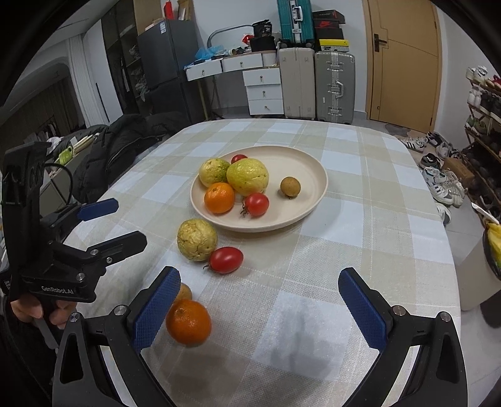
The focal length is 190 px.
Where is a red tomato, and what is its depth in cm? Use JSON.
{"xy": [226, 260], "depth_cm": 18.7}
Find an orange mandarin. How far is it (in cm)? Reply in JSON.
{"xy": [188, 322], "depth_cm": 13.1}
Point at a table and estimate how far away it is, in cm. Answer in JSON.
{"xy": [360, 194], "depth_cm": 26.0}
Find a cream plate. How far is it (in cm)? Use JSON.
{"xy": [310, 175], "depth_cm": 29.2}
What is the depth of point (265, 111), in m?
1.708
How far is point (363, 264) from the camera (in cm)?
18.4
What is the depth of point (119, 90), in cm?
178.0
